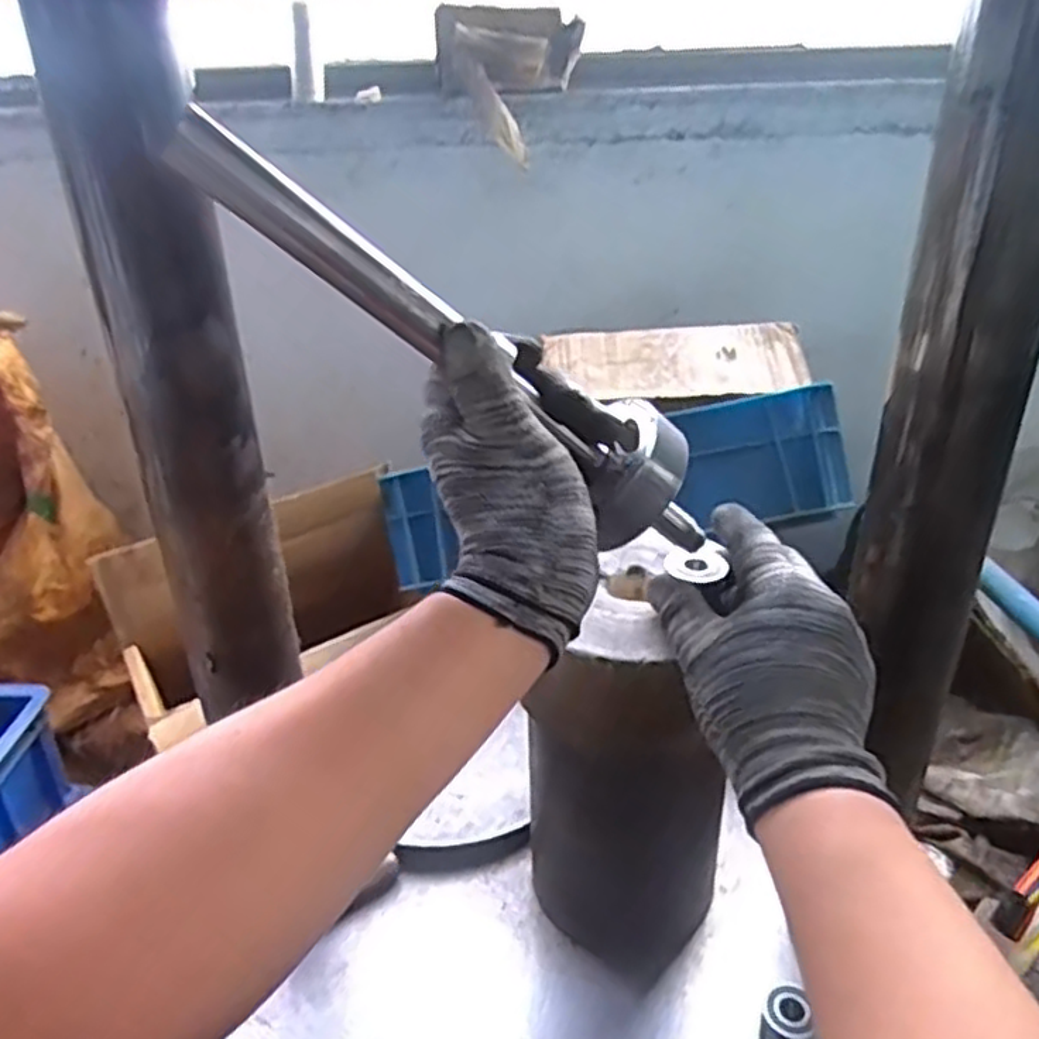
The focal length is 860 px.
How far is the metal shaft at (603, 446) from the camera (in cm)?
38.9
